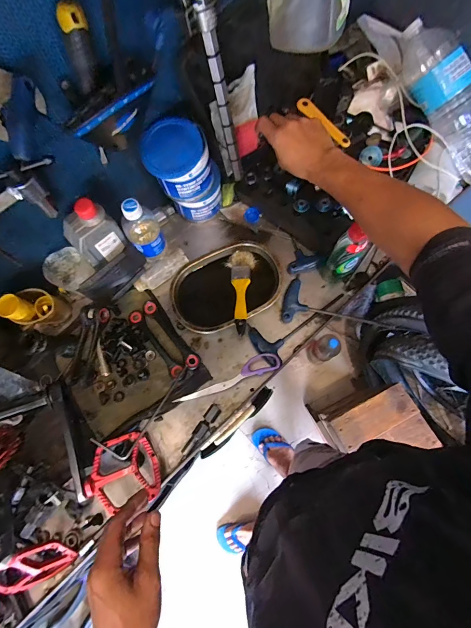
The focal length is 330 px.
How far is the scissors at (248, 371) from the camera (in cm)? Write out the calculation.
Edges: (173, 401), (280, 358)
True size across the view ≈ 20.9 cm
Size in pixels = √((280 − 173)² + (401 − 358)²) = 115 px
Distance = focal length × true size / size in pixels = 330 × 20.9 / 115 = 60.0 cm
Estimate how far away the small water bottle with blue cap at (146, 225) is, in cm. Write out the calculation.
Edges: (123, 200), (159, 256)
True size across the view ≈ 12.2 cm
Size in pixels = √((159 − 123)² + (256 − 200)²) = 67 px
Distance = focal length × true size / size in pixels = 330 × 12.2 / 67 = 60.1 cm
